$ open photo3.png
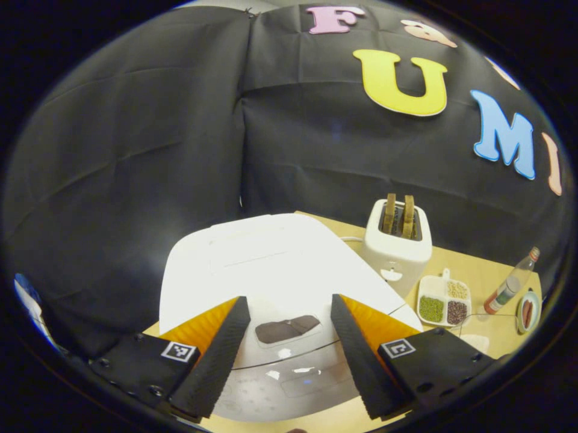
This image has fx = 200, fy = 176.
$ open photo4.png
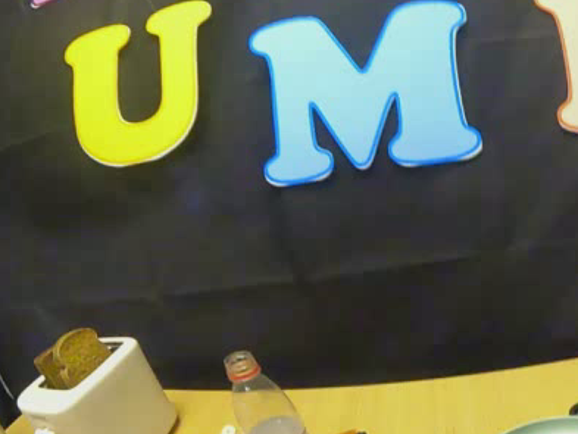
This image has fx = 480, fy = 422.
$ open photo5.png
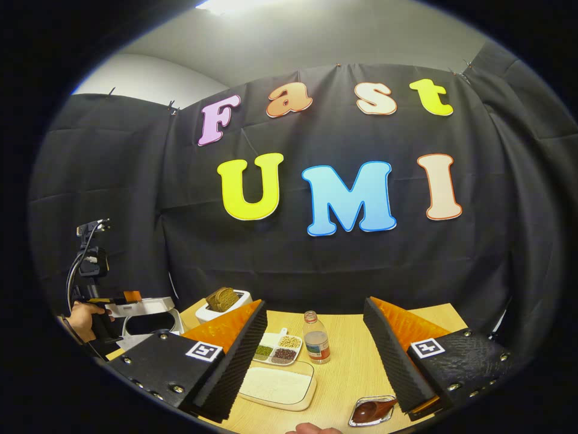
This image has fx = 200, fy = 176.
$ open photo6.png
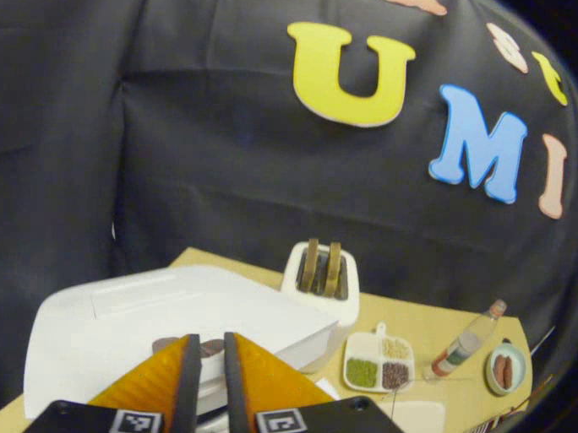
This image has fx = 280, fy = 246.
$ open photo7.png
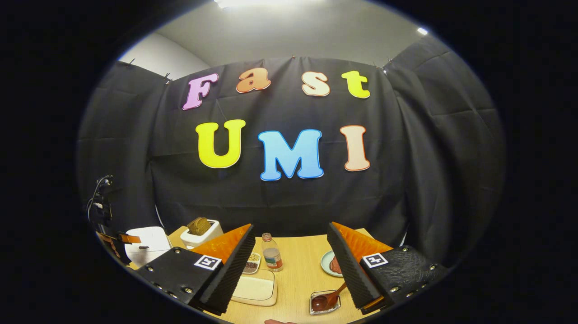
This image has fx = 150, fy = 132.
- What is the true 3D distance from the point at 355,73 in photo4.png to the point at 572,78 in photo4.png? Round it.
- Approx. 13 inches
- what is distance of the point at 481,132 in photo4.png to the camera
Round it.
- Approx. 26 inches
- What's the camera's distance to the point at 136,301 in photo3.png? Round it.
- Approx. 19 inches
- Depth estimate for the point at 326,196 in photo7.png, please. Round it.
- Approx. 30 inches
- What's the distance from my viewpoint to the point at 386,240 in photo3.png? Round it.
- Approx. 11 inches
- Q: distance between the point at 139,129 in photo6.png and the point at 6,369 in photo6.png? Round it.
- Approx. 42 inches
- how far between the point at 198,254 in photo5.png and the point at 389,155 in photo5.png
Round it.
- Approx. 39 inches
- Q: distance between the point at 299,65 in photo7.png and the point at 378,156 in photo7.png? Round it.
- Approx. 35 inches
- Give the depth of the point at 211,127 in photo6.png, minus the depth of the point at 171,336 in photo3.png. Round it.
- 24 inches
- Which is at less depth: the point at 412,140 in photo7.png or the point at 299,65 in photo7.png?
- The point at 412,140 in photo7.png
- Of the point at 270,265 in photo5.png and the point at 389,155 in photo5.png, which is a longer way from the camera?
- The point at 270,265 in photo5.png
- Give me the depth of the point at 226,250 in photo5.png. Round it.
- Approx. 34 inches
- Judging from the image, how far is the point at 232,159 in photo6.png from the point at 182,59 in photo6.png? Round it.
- Approx. 15 inches
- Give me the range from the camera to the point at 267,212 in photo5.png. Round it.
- Approx. 31 inches
